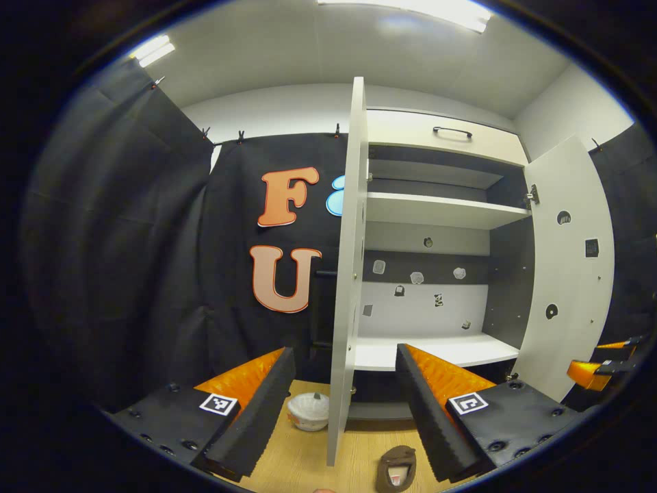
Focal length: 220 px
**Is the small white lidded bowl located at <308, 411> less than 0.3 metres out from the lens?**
no

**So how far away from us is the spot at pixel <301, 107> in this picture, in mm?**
1327 millimetres

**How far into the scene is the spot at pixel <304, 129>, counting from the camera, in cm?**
128.0 centimetres

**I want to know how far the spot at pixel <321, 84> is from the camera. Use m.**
1.393 metres

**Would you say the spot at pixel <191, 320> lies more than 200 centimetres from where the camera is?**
no

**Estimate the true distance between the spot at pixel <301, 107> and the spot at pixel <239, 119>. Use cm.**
49.2 centimetres

